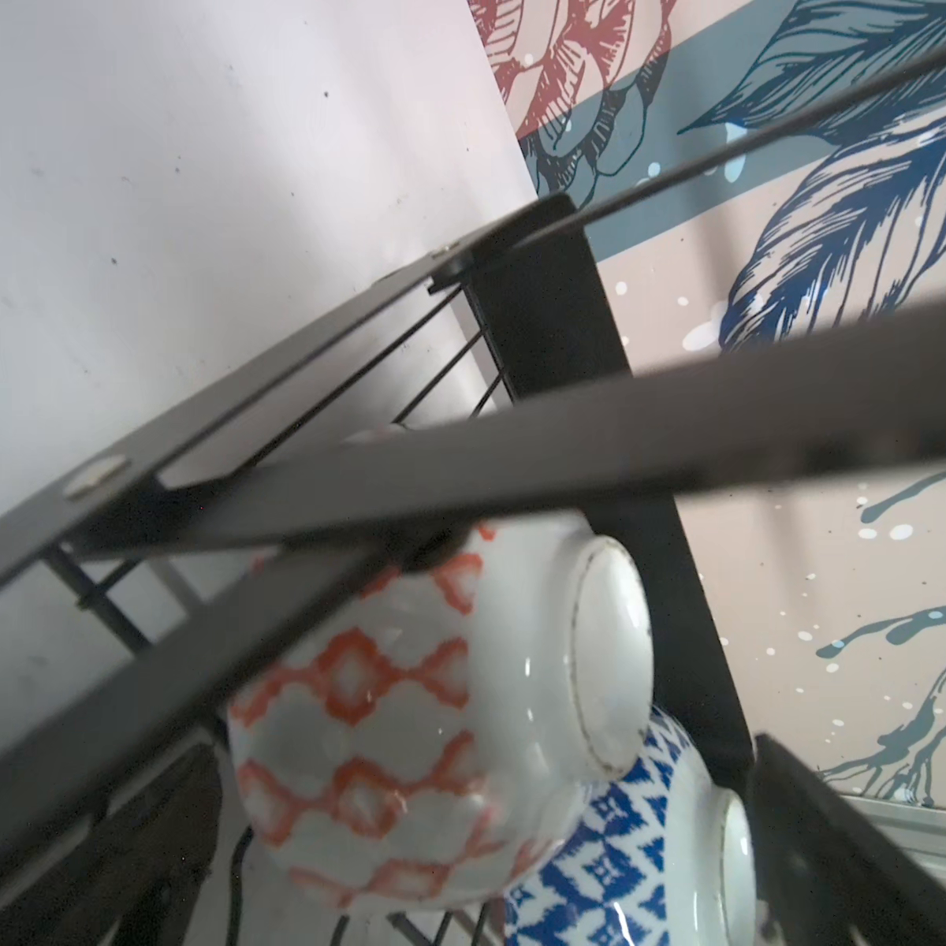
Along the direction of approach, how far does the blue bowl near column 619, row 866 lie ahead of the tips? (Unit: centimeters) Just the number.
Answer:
2.4
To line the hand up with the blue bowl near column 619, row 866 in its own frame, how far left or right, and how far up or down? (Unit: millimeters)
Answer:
36 right / 71 down
